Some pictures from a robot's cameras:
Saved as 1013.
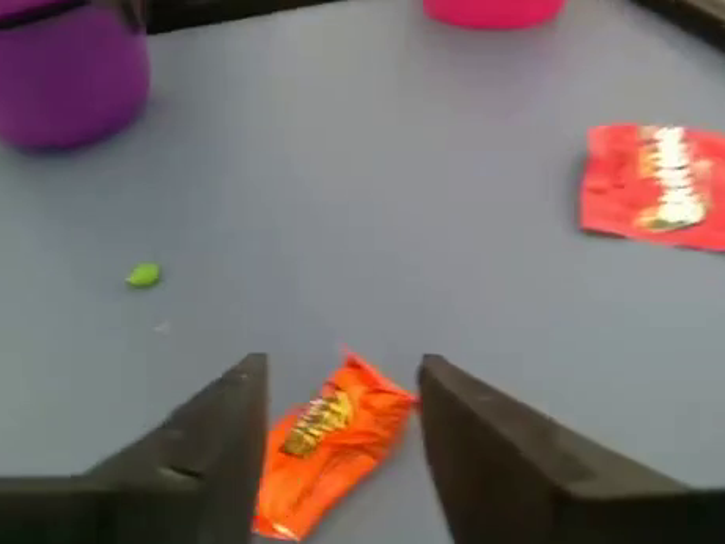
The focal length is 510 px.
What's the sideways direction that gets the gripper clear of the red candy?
left
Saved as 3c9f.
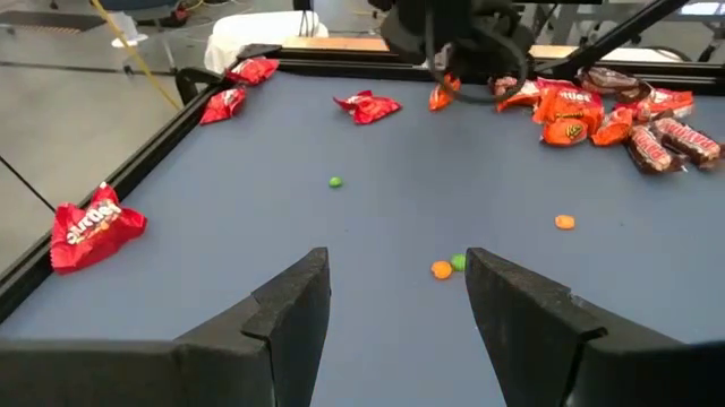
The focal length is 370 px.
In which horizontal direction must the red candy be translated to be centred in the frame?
right
